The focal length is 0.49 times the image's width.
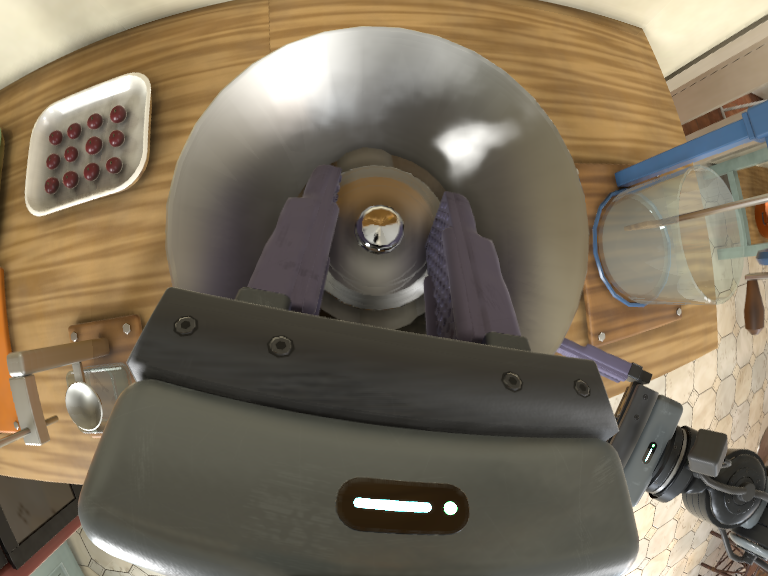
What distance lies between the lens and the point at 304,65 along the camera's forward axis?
12.8 cm

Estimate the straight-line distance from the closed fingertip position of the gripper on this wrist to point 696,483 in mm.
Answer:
315

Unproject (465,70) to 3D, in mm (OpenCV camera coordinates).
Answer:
(34, -91, 136)

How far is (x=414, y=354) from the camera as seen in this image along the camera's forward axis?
6.7 cm

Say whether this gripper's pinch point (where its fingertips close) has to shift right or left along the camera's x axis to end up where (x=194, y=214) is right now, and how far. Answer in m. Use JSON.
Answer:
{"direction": "left", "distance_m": 0.070}

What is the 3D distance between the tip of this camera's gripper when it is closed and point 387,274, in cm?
3.0

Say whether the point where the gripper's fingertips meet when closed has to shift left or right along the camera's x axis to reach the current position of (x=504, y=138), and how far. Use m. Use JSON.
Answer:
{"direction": "right", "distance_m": 0.052}

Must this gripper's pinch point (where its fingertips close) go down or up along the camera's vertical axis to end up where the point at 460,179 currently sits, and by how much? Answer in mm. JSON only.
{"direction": "up", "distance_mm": 19}

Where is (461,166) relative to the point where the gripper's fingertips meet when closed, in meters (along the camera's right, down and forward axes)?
(0.036, -0.025, 0.018)

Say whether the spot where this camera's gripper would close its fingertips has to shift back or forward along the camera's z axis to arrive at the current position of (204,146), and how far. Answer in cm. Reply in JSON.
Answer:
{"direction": "back", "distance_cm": 3.1}

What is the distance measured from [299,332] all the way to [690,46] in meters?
0.978

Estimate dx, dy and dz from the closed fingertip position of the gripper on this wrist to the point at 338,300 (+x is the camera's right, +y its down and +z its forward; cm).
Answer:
(-2.2, 3.8, 2.2)

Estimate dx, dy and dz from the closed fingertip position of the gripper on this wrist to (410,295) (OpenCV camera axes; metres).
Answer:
(0.011, 0.036, 0.017)

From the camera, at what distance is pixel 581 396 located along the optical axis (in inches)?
2.67

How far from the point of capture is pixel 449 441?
0.055m

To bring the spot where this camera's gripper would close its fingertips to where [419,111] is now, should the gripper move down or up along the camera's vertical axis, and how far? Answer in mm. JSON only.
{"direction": "up", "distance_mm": 47}

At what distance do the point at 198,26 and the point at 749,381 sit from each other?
121.96 inches

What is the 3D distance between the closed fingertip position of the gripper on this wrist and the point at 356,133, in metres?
0.044

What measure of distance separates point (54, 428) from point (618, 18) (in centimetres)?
110.5

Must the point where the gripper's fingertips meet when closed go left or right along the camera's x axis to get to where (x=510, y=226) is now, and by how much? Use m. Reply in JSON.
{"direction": "right", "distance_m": 0.056}
